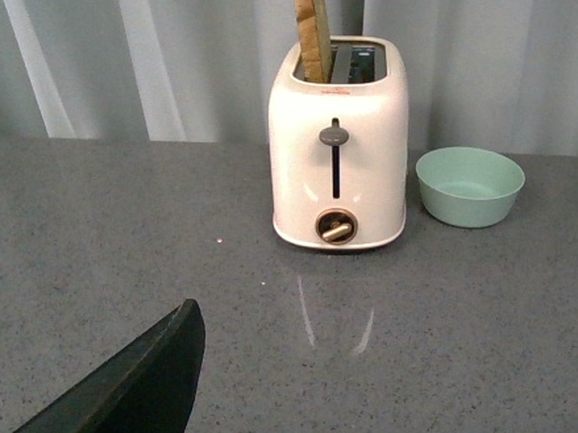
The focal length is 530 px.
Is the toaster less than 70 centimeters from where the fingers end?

yep

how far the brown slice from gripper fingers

~43.0 centimeters

